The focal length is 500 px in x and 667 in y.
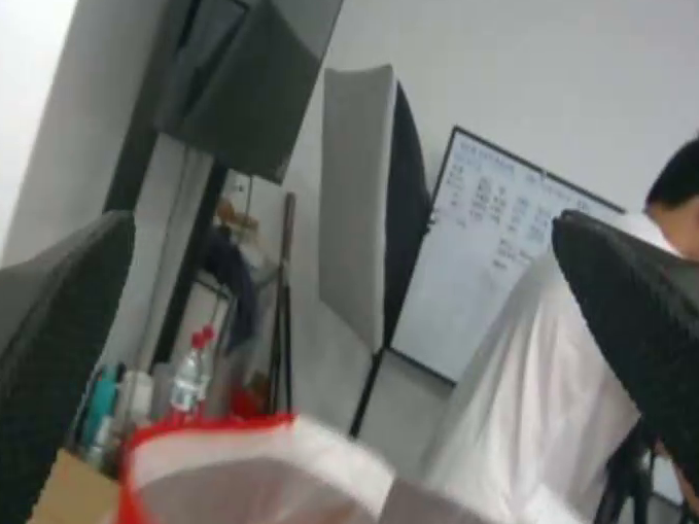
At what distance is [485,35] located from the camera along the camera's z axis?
252.8cm

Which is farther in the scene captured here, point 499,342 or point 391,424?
point 391,424

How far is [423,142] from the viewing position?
2562 mm

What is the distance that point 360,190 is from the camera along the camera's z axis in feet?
5.39

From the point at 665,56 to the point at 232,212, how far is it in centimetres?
219.3

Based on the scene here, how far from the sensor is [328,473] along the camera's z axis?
0.42 meters

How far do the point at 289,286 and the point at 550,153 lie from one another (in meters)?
1.45

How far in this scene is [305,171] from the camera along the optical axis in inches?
110.99

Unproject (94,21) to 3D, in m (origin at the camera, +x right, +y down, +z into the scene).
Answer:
(-0.408, -0.289, 0.749)

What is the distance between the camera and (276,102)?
3.726 feet

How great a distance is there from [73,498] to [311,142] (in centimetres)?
227.1

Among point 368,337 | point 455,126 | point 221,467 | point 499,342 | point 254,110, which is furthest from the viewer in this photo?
point 455,126

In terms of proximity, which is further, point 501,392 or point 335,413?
point 335,413

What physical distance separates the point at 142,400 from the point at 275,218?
1.63 metres

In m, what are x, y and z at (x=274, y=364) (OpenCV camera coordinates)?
(-0.385, 0.392, 2.542)

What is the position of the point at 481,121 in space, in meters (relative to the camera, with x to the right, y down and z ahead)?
(0.650, -0.525, 2.538)

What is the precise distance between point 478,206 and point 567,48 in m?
0.73

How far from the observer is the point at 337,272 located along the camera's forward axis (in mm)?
1868

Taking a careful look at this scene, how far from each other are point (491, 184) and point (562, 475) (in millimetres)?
1539

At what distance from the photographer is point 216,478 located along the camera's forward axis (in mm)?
365

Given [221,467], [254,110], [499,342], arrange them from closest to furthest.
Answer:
[221,467]
[254,110]
[499,342]

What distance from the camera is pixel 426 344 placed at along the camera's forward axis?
8.315 feet

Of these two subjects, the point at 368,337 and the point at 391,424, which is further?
the point at 391,424
